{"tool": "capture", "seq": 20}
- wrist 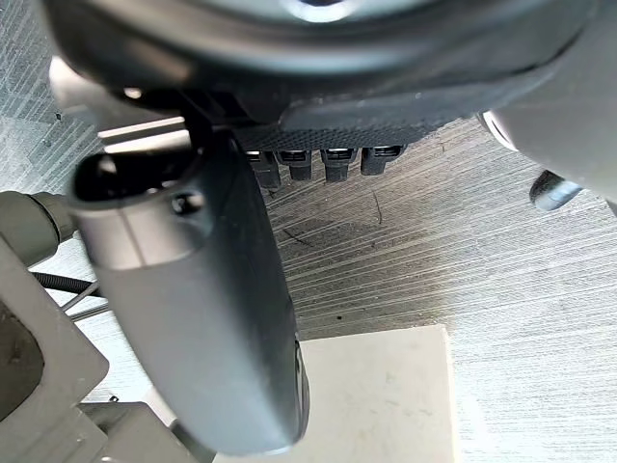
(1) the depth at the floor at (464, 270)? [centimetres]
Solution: 70.3 centimetres
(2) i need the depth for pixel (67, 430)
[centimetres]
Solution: 16.3 centimetres
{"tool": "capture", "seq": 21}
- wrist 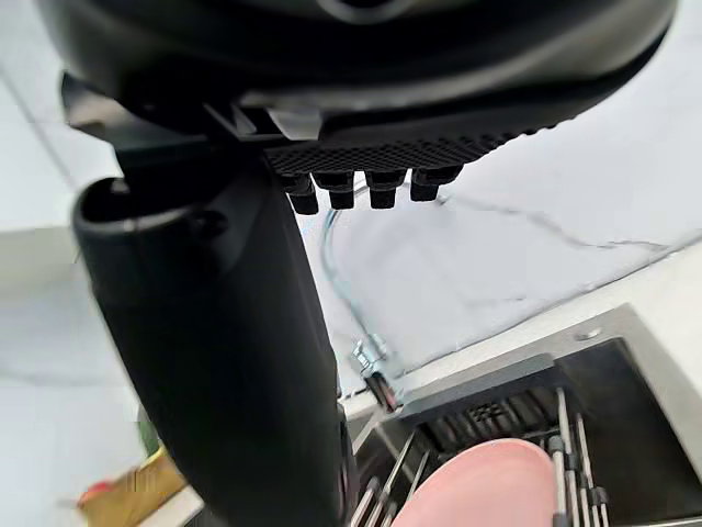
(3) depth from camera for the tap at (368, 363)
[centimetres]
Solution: 57.3 centimetres
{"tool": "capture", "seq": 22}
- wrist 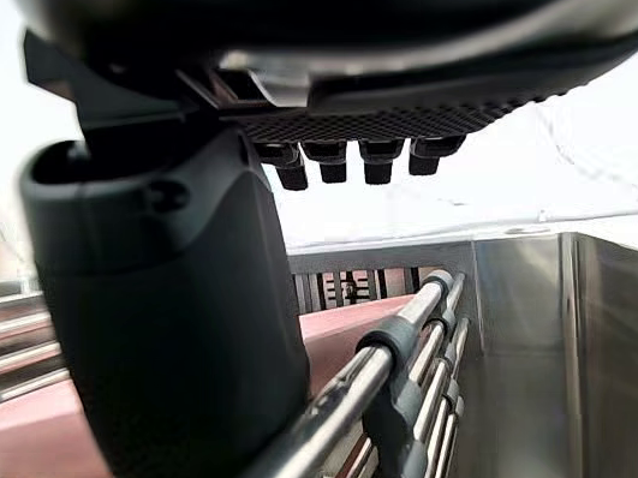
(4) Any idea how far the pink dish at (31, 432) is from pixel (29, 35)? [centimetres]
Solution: 17.6 centimetres
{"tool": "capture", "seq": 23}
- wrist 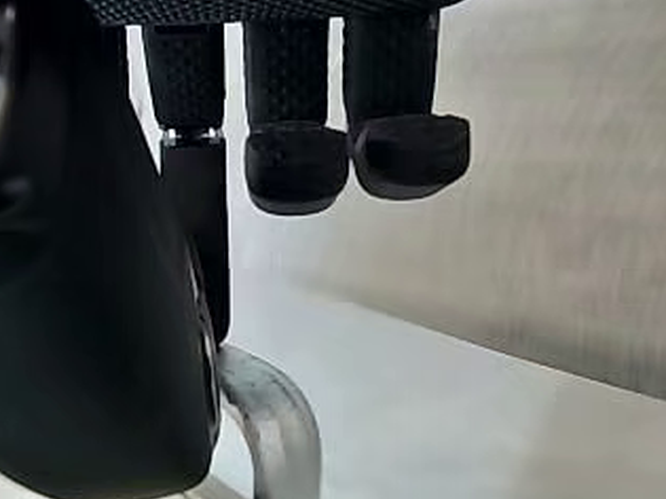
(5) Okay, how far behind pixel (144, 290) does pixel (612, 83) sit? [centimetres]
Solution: 50.9 centimetres
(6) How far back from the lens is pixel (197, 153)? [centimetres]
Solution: 13.4 centimetres
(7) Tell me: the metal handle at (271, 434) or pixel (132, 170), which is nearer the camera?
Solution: pixel (132, 170)
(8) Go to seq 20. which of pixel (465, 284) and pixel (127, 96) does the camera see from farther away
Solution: pixel (465, 284)
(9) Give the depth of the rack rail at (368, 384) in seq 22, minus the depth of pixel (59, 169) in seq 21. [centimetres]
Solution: -81.0 centimetres
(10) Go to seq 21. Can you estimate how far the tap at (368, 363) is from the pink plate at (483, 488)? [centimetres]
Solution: 31.2 centimetres
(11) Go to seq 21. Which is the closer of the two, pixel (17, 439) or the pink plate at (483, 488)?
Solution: the pink plate at (483, 488)
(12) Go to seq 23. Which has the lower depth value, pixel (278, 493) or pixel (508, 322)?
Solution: pixel (278, 493)
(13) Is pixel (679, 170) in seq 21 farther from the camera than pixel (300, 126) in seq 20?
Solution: yes
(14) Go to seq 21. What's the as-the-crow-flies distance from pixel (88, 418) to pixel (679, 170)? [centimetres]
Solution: 148.0 centimetres
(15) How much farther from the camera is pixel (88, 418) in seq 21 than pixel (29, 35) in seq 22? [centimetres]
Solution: 84.0 centimetres
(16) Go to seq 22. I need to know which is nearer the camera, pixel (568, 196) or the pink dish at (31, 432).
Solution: the pink dish at (31, 432)
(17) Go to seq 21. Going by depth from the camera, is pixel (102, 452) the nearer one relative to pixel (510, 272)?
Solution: no
